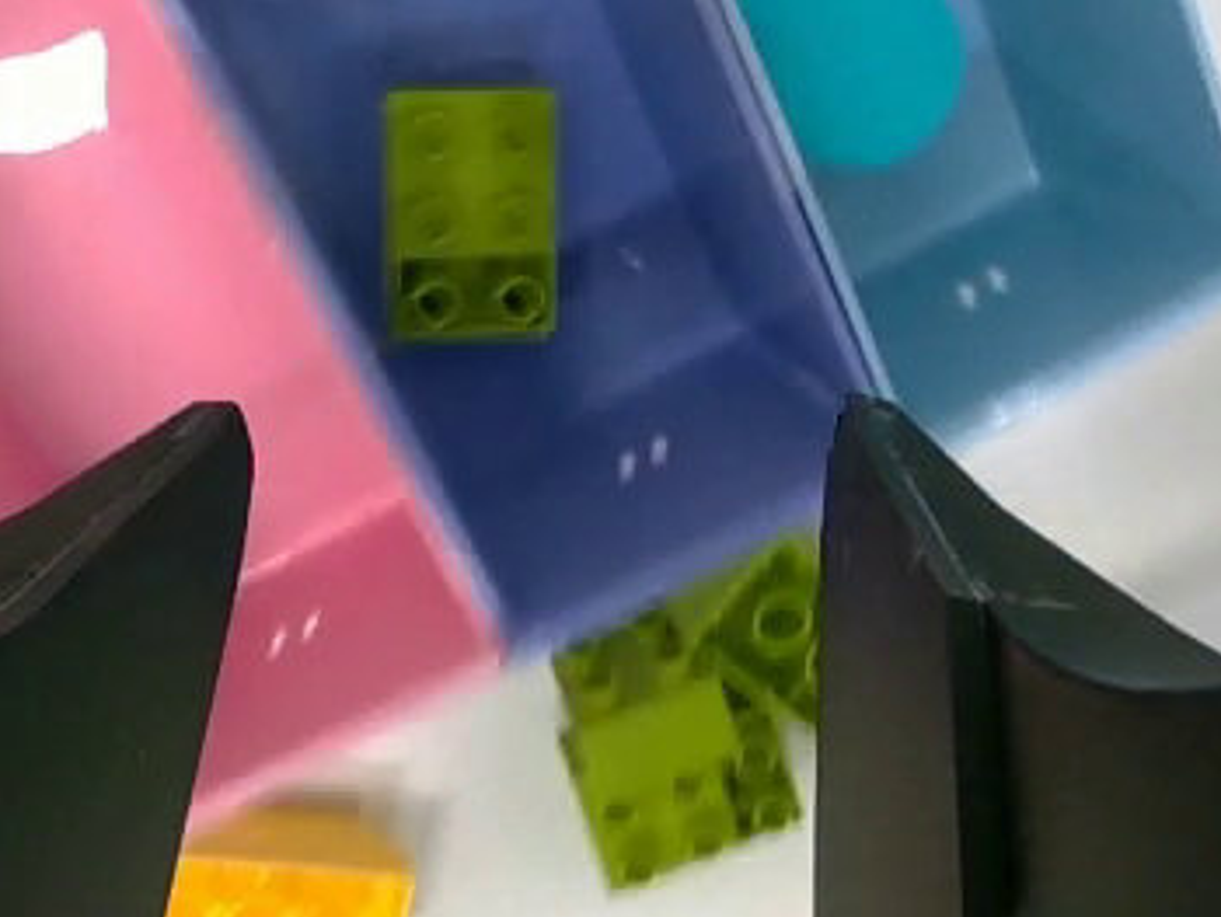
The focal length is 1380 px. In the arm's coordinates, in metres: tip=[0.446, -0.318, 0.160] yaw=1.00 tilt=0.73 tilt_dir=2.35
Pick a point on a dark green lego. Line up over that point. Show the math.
Dark green lego: pixel (469, 151)
Going straight down, the gripper lands at: (383, 271)
Offset right in the image ≈ 0.016 m
Offset up in the image ≈ 0.022 m
Image right, in the arm's axes = (cos(yaw), sin(yaw)) = (cos(1.00), sin(1.00)) = (0.540, 0.841)
Image up, in the arm's axes = (-sin(yaw), cos(yaw)) = (-0.841, 0.540)
Move = offset right * image right + offset up * image up = 0.016 * (0.540, 0.841) + 0.022 * (-0.841, 0.540) = (-0.010, 0.025) m
Target = tip + move = (0.446, -0.318) + (-0.010, 0.025) = (0.436, -0.293) m
Length of the move = sqrt((-0.010)^2 + 0.025^2) = 0.027 m
Already lined up (within 0.02 m)? 0.027 >= 0.02, so no
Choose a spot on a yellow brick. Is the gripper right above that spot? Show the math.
Yellow brick: pixel (291, 904)
Going straight down, the gripper lands at: (383, 271)
Offset right in the image ≈ -0.021 m
Offset up in the image ≈ -0.137 m
Image right, in the arm's axes = (cos(yaw), sin(yaw)) = (cos(1.00), sin(1.00)) = (0.540, 0.841)
Image up, in the arm's axes = (-sin(yaw), cos(yaw)) = (-0.841, 0.540)
Move = offset right * image right + offset up * image up = -0.021 * (0.540, 0.841) + (-0.137) * (-0.841, 0.540) = (0.104, -0.092) m
Target = tip + move = (0.446, -0.318) + (0.104, -0.092) = (0.550, -0.410) m
Length of the move = sqrt(0.104^2 + (-0.092)^2) = 0.139 m
Lined up (within 0.02 m)? 0.139 >= 0.02, so no
